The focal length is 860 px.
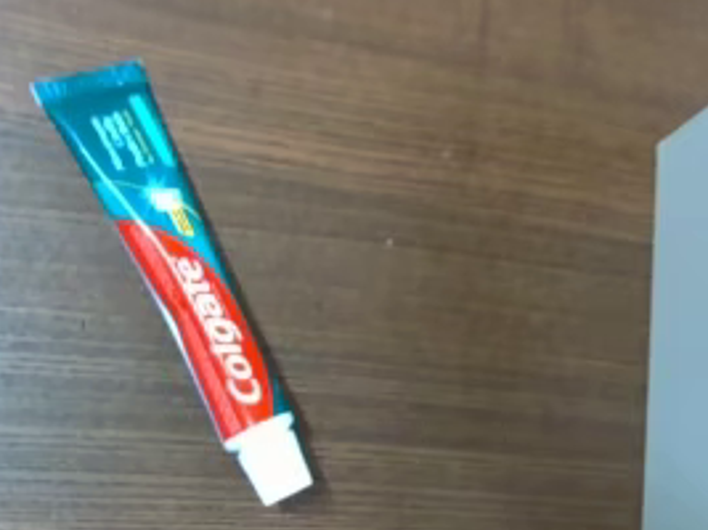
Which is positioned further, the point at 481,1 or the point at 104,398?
the point at 481,1

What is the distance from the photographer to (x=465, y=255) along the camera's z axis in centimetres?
29.2

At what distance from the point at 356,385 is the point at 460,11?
0.455 feet

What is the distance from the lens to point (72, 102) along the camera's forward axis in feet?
0.892

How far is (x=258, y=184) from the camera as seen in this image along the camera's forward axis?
28.7cm

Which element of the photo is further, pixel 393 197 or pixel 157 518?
pixel 393 197

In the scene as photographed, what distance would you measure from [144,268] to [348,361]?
69mm

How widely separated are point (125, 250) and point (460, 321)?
0.109 metres

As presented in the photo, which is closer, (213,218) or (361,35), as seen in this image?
(213,218)

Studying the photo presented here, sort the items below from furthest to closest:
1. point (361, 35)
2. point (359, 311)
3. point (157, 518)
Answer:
point (361, 35) > point (359, 311) > point (157, 518)

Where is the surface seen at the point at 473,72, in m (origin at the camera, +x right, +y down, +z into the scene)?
(0.043, -0.067, 0.308)

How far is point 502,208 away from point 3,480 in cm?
18.0

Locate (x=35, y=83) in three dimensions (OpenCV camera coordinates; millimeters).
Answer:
(-99, -56, 283)

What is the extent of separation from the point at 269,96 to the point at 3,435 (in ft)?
0.443

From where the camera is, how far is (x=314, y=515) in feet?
0.867

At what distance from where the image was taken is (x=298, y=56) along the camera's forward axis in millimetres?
300

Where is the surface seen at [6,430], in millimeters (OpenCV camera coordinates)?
(-102, 49, 257)

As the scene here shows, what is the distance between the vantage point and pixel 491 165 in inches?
11.85

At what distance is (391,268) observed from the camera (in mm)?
287

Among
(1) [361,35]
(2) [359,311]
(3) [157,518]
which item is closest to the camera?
(3) [157,518]

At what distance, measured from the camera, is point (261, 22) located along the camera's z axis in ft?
0.986

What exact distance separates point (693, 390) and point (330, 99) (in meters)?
0.153

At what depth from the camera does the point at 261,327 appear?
27.6 cm
